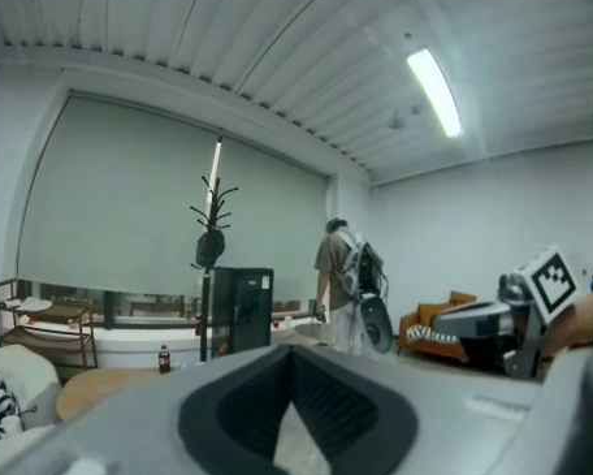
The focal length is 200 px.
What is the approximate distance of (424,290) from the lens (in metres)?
2.532

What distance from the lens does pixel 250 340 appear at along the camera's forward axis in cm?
135.8

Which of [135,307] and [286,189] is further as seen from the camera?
[286,189]

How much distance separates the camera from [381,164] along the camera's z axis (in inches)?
116.50

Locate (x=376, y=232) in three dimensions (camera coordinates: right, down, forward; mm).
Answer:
(1340, -94, 3196)

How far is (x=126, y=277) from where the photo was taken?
128.3 centimetres

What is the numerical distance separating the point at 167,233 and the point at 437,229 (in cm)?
332.9

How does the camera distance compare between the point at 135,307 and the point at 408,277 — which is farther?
the point at 408,277

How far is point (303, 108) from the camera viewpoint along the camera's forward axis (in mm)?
1968

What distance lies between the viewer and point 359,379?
61 mm

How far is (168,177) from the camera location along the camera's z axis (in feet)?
5.130

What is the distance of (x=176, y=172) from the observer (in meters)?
1.609

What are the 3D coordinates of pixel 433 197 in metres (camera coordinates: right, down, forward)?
(2.043, -0.615, 2.617)

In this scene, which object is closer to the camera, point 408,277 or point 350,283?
point 350,283

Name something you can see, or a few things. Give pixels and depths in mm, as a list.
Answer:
- standing person [346,284]: 1389 mm

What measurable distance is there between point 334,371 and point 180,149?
7.037 feet

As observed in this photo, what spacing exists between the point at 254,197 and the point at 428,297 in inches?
106.77

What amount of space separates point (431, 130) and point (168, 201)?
304.6 cm
